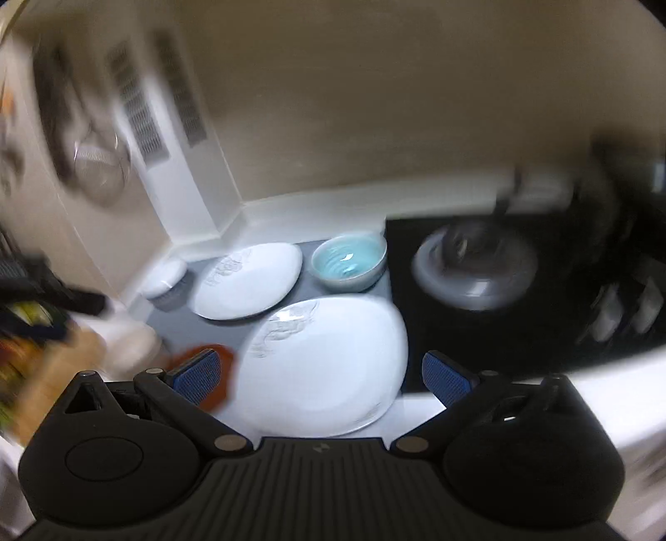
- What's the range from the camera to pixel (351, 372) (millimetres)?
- It's roughly 365mm from the lens.
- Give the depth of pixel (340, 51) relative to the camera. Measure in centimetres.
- That's 50.4cm.
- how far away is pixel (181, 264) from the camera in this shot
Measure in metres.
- It's 0.601m away.
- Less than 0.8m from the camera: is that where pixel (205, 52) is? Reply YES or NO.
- YES
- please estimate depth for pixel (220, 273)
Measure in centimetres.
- About 60.1cm.
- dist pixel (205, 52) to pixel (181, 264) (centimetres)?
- The distance is about 49.0cm.
